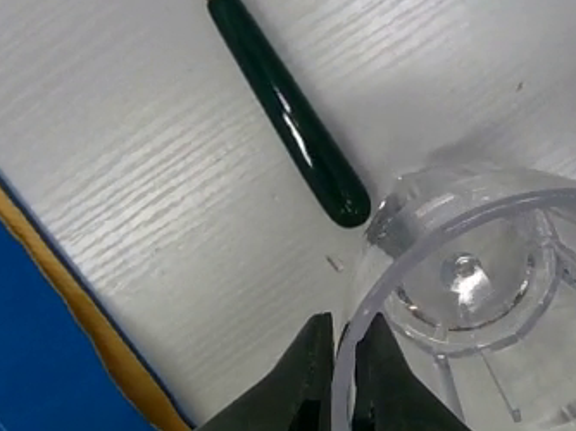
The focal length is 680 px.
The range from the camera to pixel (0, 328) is 245 millimeters.
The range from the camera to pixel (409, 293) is 222 millimeters.
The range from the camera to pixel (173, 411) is 244 millimeters.
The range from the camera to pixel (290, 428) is 84 millimeters.
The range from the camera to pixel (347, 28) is 217 millimeters.
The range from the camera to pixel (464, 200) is 216 millimeters.
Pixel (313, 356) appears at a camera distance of 112 millimeters.
